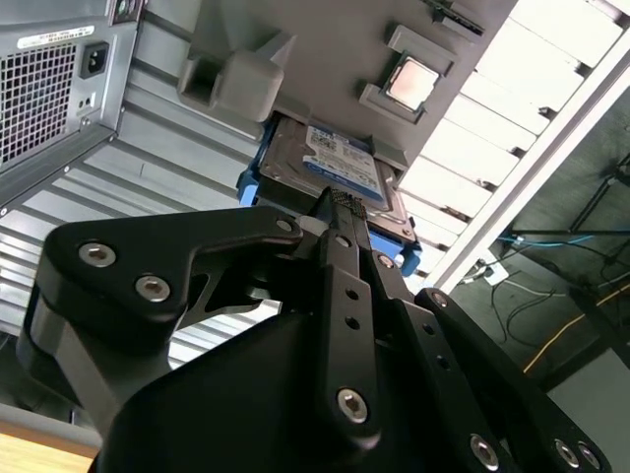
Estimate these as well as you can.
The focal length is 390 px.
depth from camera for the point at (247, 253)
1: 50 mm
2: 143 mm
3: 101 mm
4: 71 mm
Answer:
3: 101 mm
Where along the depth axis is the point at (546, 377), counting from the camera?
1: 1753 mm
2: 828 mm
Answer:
1: 1753 mm
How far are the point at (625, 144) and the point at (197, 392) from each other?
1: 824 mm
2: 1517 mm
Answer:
2: 1517 mm
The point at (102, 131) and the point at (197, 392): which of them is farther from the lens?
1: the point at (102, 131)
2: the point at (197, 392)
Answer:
1: the point at (102, 131)
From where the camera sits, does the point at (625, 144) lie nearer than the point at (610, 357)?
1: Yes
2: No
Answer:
1: Yes
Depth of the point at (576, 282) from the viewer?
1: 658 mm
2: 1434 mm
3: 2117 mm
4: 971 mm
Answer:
2: 1434 mm
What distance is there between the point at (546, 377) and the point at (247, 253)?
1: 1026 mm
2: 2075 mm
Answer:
2: 2075 mm
